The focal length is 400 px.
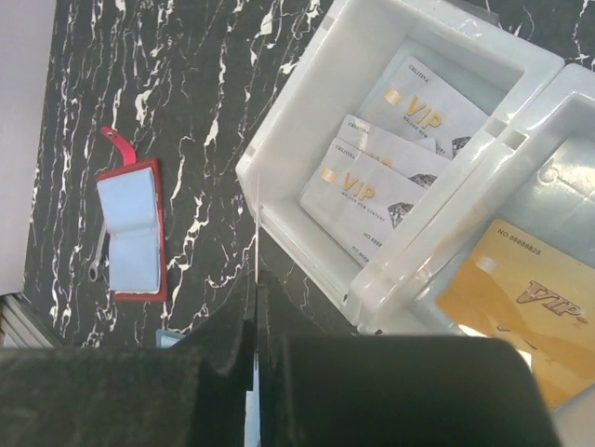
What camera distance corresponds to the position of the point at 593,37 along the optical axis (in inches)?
9.18

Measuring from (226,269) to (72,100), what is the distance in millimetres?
369

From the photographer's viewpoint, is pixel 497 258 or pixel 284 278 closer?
pixel 497 258

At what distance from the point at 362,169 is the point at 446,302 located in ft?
0.35

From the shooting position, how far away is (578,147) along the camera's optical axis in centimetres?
23.3

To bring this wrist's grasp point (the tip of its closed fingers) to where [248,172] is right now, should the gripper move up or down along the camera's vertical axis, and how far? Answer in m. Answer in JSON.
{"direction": "up", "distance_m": 0.055}

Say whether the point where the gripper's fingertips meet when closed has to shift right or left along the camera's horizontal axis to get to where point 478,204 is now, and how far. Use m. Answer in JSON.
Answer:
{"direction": "right", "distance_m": 0.099}

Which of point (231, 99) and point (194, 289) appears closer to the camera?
point (231, 99)

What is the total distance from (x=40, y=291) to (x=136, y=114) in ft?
1.17

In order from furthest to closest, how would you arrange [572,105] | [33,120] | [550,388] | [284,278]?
[33,120] → [284,278] → [550,388] → [572,105]

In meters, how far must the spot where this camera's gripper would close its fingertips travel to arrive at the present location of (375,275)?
0.09

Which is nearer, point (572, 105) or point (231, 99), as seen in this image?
point (572, 105)

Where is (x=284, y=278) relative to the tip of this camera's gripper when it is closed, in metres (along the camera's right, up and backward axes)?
(0.003, -0.027, -0.199)

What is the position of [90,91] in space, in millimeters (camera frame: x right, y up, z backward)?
(-277, 176, -517)

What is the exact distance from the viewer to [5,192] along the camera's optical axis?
636 millimetres

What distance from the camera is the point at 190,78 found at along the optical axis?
1.343ft

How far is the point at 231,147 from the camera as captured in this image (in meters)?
0.38

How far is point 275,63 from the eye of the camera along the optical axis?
0.35 meters

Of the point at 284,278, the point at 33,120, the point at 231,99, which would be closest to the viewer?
the point at 284,278

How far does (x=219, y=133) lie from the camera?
38.7 centimetres

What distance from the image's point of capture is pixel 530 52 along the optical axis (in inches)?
7.09

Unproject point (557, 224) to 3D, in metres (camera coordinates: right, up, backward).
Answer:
(0.147, -0.001, -0.240)

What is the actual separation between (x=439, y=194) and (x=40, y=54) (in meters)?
0.67

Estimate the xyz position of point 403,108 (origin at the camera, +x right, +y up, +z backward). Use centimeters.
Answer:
(7.2, 7.9, -28.5)

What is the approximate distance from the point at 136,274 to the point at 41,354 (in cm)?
44.8

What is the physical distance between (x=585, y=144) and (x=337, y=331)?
19.9cm

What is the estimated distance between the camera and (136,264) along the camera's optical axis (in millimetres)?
447
